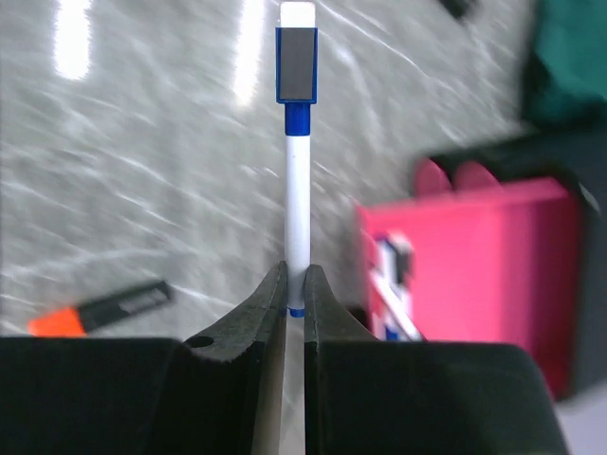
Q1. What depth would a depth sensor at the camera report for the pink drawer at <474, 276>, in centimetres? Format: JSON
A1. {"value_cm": 28.5}

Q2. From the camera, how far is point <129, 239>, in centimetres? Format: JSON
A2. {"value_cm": 31.2}

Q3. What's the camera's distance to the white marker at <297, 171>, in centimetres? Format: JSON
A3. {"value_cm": 12.7}

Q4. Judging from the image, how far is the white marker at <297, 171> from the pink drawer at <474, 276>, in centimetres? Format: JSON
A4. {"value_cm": 21.3}

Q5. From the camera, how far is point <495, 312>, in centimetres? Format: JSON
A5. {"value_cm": 29.8}

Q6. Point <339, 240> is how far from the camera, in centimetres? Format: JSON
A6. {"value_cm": 37.9}

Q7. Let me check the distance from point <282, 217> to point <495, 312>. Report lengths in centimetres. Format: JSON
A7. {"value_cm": 19.9}

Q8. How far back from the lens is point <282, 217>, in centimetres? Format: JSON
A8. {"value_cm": 35.2}

